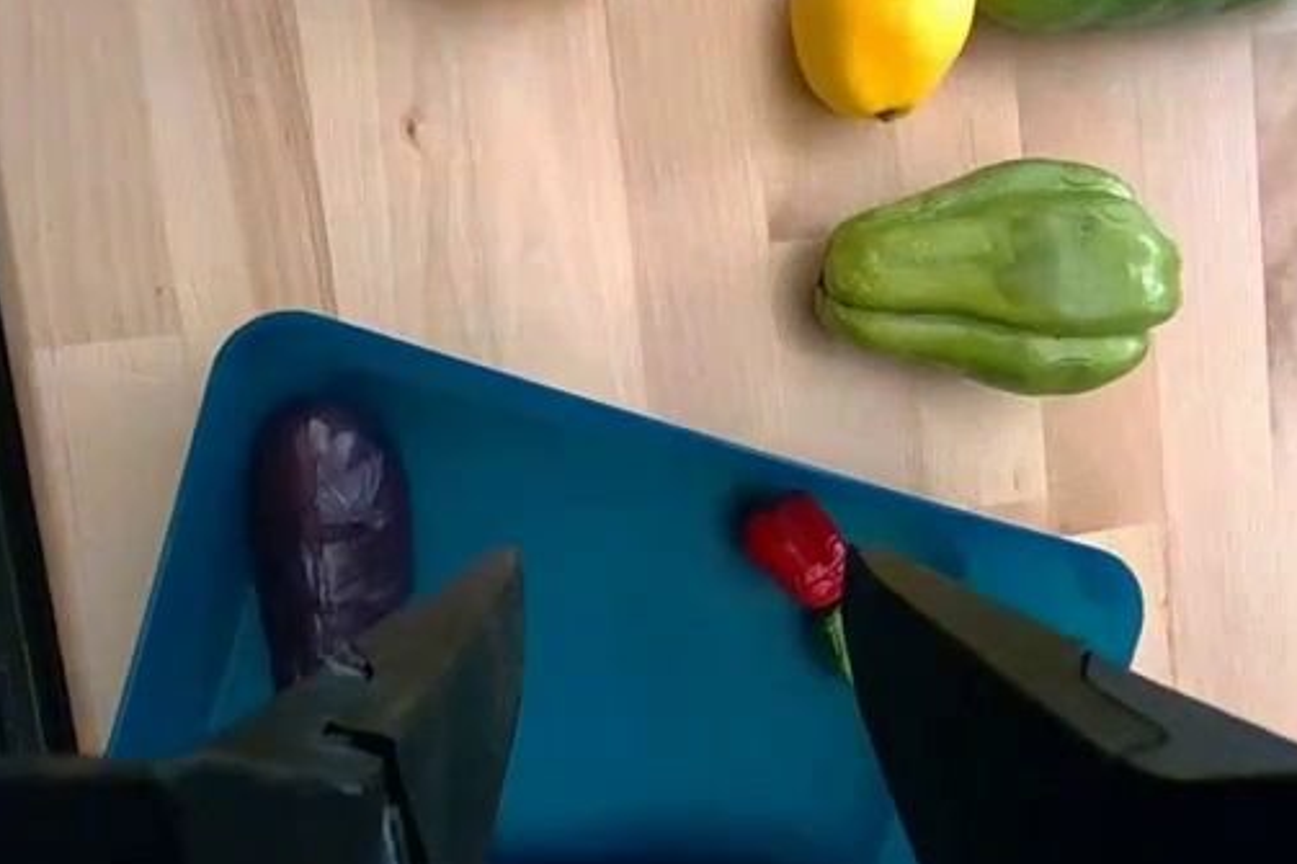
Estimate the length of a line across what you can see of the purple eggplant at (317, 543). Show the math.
Real size ≈ 4.0 cm
Edges: (256, 551), (409, 533)
Apparent size = sqrt((409 - 256)^2 + (551 - 533)^2) = 154 px
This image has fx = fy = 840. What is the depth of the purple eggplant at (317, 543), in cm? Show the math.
Distance from the camera = focal length * real size / apparent size = 840 * 4.0 / 154 = 21.8 cm
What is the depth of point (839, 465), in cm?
29.2
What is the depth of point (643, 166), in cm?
27.3
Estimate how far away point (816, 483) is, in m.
0.29
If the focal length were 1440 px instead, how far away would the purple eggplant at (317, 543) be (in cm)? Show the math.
Distance from the camera = focal length * real size / apparent size = 1440 * 4.0 / 154 = 37.4 cm
